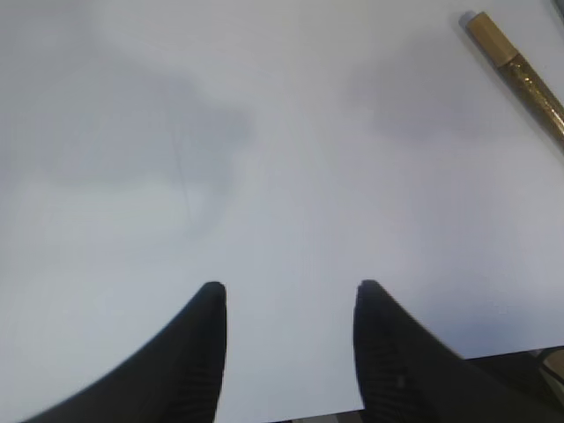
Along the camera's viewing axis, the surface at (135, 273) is 258 millimeters out.
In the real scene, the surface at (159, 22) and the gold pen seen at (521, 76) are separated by 205 millimeters, point to point.
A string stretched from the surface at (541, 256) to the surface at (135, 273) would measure 250 millimeters.
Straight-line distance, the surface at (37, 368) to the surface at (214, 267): 122 millimeters.
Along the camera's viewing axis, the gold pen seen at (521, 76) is 247 millimeters out.
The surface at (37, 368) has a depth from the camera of 261 millimeters.
